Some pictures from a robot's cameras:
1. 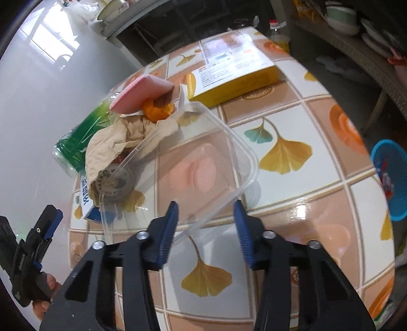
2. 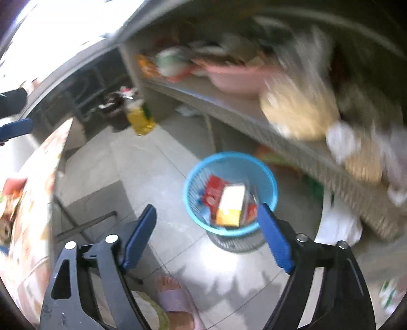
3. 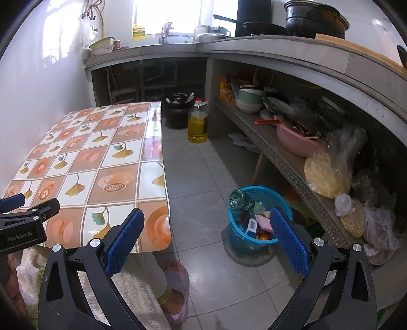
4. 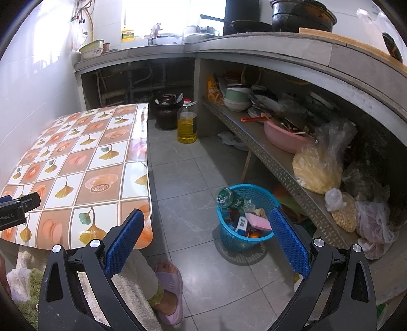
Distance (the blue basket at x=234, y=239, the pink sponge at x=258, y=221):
10.9 centimeters
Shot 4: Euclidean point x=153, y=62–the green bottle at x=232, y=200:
129.6 centimeters
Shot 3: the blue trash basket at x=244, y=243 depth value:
51.5 centimeters
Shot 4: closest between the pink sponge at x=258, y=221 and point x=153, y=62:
The pink sponge at x=258, y=221
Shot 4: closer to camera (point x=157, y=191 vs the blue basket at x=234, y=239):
The blue basket at x=234, y=239
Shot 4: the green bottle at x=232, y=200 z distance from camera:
48.0 centimeters
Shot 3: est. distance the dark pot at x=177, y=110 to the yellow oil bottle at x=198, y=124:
25.4 centimeters
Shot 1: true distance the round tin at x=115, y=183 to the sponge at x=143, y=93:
13.4 centimeters
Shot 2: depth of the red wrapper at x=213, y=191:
47.3 centimeters
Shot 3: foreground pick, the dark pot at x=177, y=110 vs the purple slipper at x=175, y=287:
The purple slipper
